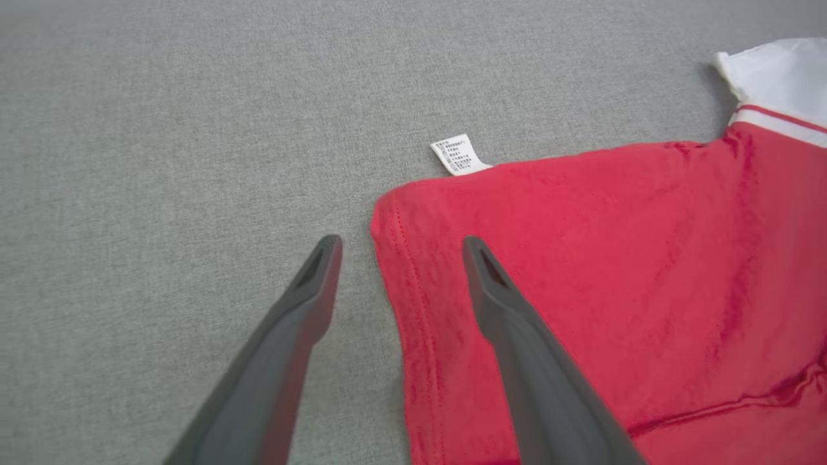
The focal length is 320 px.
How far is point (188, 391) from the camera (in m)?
0.147
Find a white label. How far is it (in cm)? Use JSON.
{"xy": [455, 150], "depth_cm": 18.8}
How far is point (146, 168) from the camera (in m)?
0.170
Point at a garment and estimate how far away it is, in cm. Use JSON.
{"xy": [656, 239], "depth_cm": 18.4}
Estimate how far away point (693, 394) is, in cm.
16.3
